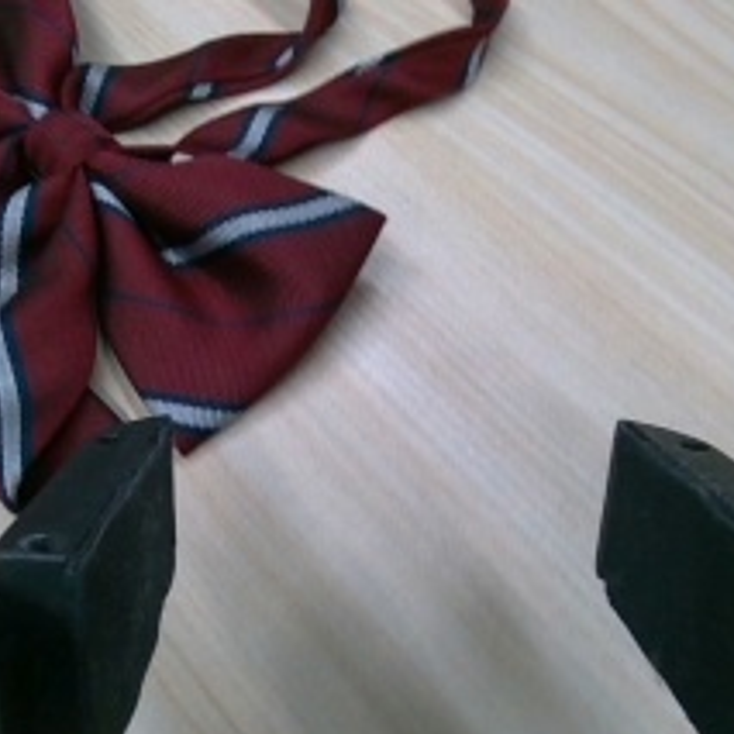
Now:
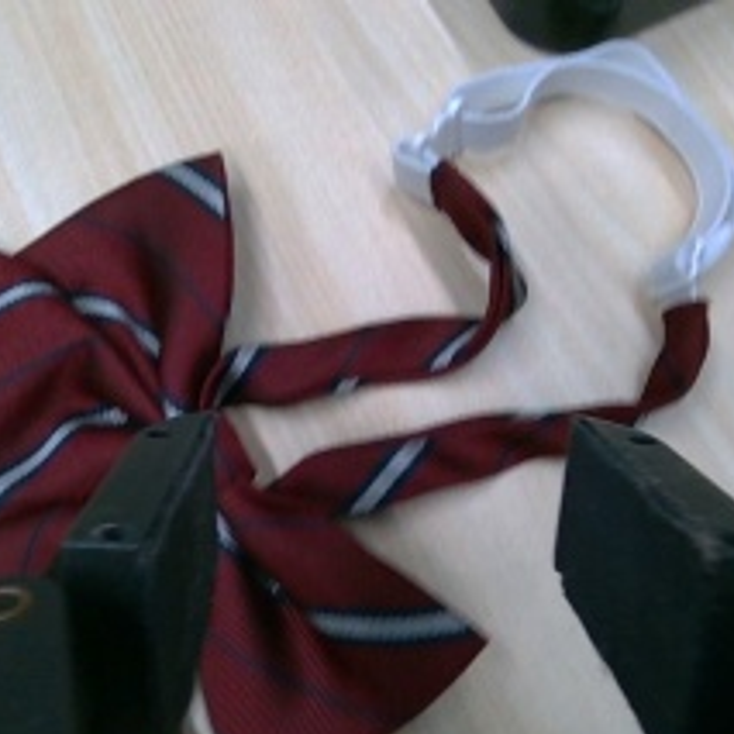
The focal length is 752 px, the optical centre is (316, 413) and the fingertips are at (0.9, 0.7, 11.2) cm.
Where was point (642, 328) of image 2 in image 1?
[451, 10]
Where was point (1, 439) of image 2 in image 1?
out of view
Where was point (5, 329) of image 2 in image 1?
out of view
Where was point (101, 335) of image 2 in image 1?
out of view
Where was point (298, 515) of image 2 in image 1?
[177, 155]
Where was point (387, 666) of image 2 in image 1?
[296, 252]
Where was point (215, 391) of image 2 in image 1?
[77, 96]
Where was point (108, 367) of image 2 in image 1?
out of view
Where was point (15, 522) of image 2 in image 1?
out of view
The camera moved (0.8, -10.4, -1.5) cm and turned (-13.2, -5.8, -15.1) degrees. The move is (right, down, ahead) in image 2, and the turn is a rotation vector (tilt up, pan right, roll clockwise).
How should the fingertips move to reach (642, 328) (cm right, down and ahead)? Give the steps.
In image 1: (451, 10)
Lens distortion: small
Without the rotation = (451, 10) rotated by (13.2, 5.8, 15.1) degrees = (709, -193)
Shift in y = -193 - 328 = -521 px
Pixels from centre = -193 - 413 = -606 px
Depth = (focal length × move down - pixels from centre × move ahead) / shift = (752 × (-10.4) - (-606) × (-1.5)) / (-521) = (-7820.8 - 909) / (-521) = -8729.8 / (-521) = 16.8 cm
Right of the camera = (x - centre x) × depth / focal length = (642 - 316) × 16.8 / 752 = 7.3 cm
Down from the camera = (y - centre y) × depth / focal length = (328 - 413) × 16.8 / 752 = -1.9 cm
From the fingertips = (right, down, depth) - fingertips = (7.3, -1.9, 16.8) - (0.9, 0.7, 11.2) = (6.4, -2.6, 5.6) cm
Is that point where the fingertips would close? no
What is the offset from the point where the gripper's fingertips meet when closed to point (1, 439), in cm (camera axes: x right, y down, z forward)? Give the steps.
In image 1: out of view, so can't triangulate
Depth ≈ 15.2 cm
Right of the camera = (x - centre x) × depth / focal length = (1 - 316) × 15.2 / 752 = -6.4 cm
Down from the camera = (y - centre y) × depth / focal length = (439 - 413) × 15.2 / 752 = 0.5 cm
From the fingertips = (right, down, depth) - fingertips = (-6.4, 0.5, 15.2) - (0.9, 0.7, 11.2) = (-7.3, -0.2, 4.0) cm
Is that point where the fingertips would close? no
